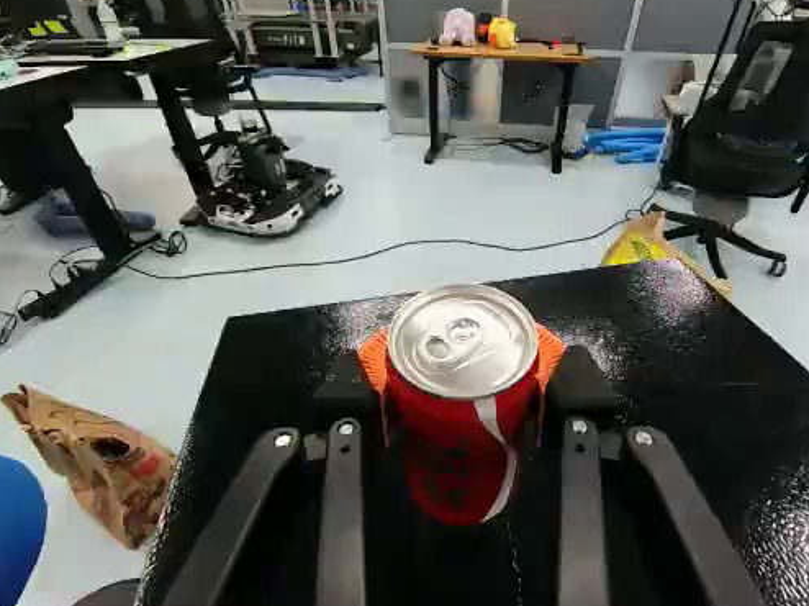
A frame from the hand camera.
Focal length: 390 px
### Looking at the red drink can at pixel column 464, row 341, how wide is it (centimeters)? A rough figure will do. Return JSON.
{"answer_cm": 5}

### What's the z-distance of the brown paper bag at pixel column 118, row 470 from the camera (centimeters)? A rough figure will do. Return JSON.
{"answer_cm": 75}

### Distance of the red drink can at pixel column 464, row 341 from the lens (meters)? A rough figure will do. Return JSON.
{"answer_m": 0.14}

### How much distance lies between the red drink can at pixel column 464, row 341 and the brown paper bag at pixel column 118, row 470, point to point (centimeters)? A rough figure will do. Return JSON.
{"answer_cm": 98}

